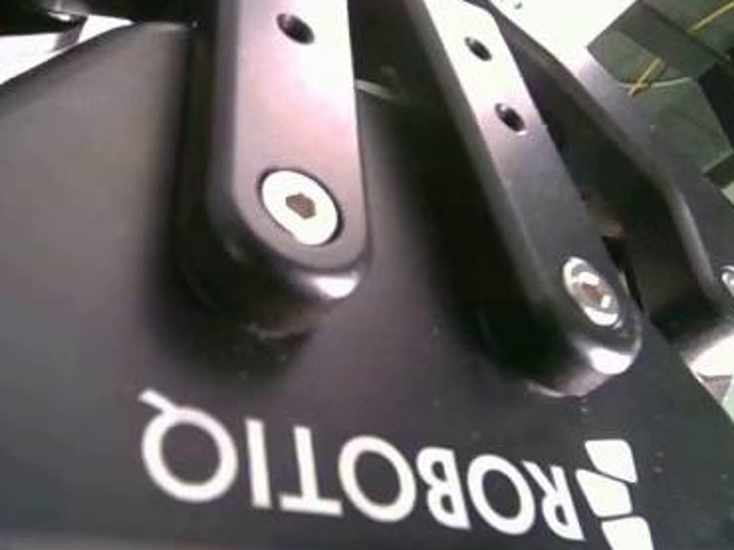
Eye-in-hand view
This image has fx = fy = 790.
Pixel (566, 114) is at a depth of 13.5 centimeters.
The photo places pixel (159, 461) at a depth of 6.0 centimeters.
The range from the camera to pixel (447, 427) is 7.8 centimeters.
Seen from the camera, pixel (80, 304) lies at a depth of 6.4 centimeters.
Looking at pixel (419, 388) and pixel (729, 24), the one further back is pixel (729, 24).
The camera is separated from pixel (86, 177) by 7.3 centimeters.
